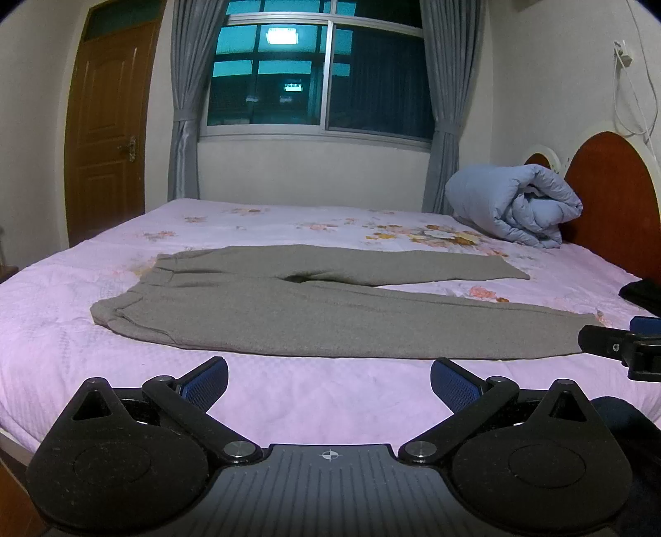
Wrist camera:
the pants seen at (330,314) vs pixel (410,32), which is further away Pixel (410,32)
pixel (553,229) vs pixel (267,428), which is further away Pixel (553,229)
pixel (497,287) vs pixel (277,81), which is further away Pixel (277,81)
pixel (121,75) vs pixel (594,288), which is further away Pixel (121,75)
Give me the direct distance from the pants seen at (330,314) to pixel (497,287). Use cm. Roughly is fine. About 38 cm
